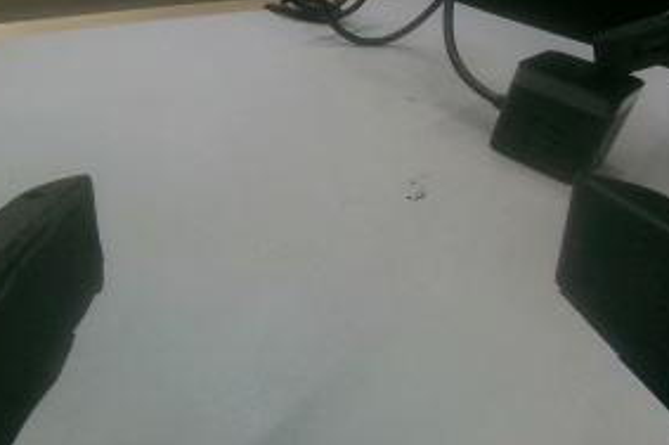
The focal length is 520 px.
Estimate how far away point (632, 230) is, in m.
0.078
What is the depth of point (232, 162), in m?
0.280
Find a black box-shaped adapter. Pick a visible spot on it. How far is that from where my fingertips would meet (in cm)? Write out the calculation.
Where the fingertips would meet: at (322, 197), depth ~ 11.4 cm
Black box-shaped adapter: at (568, 102), depth ~ 28.7 cm
Forward = object depth - fingertip depth = 28.7 - 11.4 = 17.3 cm
Right of the fingertips ~ 15.3 cm
Down from the fingertips ~ -4.2 cm
Straight-line distance = sqrt(forward**2 + right**2 + down**2) = sqrt(17.3**2 + 15.3**2 + (-4.2)**2) = 23.5 cm
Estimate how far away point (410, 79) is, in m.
0.416
